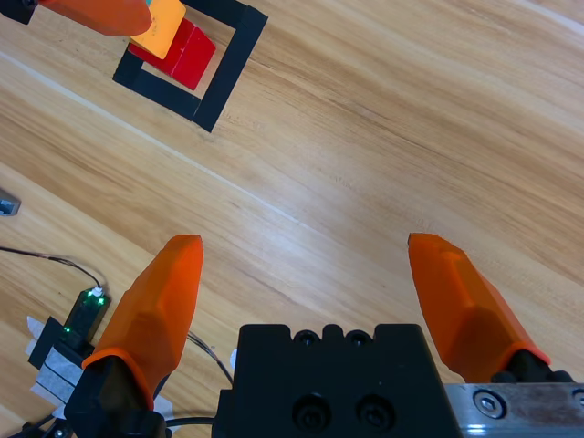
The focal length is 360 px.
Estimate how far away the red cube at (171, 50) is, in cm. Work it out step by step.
True span ≈ 3.9 cm
Edge pixels: (159, 70), (189, 22)
Apparent span = √((189 - 159)² + (70 - 22)²) = 57 px
Depth = focal length · true span / apparent span = 360 · 3.9 / 57 = 24.6 cm
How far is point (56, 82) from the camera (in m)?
0.317
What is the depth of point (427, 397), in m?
0.068
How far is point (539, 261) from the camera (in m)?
0.268
